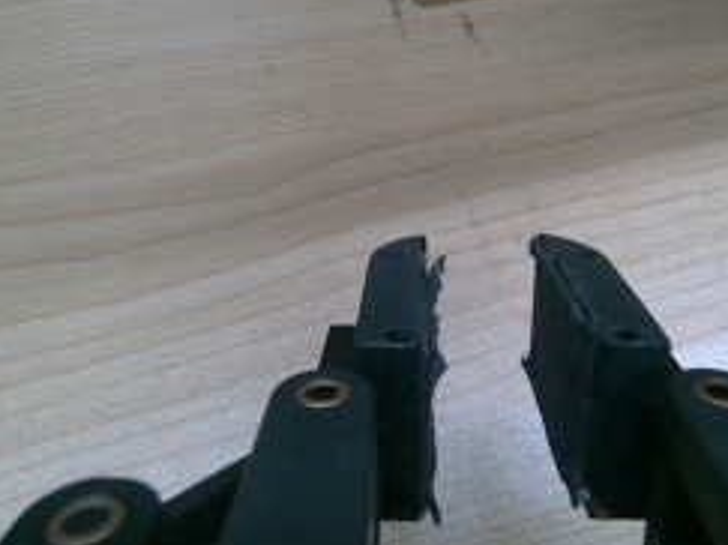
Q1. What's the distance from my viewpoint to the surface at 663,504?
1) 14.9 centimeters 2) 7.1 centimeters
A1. 2)

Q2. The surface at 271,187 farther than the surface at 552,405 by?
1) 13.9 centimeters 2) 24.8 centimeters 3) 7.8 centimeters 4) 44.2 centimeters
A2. 3)

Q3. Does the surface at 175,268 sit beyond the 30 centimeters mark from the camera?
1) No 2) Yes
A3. 1)

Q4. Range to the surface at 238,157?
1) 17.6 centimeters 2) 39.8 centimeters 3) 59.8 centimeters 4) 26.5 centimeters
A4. 1)

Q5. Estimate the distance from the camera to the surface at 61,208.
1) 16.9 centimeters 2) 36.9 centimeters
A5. 1)

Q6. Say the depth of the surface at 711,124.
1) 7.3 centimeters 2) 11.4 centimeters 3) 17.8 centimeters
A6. 3)

